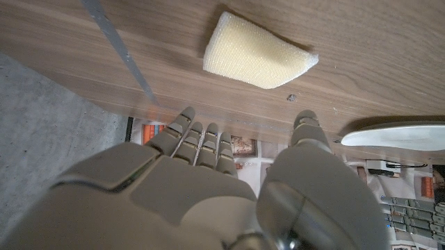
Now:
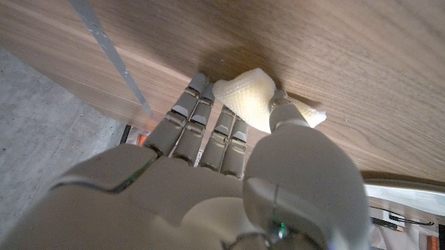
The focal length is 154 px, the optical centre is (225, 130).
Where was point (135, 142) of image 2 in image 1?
[140, 133]
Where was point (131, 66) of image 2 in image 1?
[132, 48]
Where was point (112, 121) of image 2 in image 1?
[114, 115]
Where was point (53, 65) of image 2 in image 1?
[54, 62]
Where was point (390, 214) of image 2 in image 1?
[387, 163]
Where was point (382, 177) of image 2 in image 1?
[374, 123]
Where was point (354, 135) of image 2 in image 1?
[344, 82]
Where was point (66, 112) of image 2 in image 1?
[71, 111]
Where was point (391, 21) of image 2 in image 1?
out of view
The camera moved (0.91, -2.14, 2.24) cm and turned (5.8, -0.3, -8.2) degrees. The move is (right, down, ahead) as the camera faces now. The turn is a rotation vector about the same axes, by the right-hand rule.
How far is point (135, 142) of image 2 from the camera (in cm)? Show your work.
In image 1: (140, 133)
Lens distortion: small
Corrected for the turn = (140, 133) rotated by (-5.8, 0.3, 8.2) degrees = (140, 136)
Disparity in y = 136 − 142 = -6 px, too small to triangulate
Depth ≈ 63.6 cm
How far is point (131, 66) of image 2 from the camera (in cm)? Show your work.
In image 1: (132, 48)
Lens distortion: small, but non-square pixels can throw off triangulation
Depth ≈ 18.6 cm
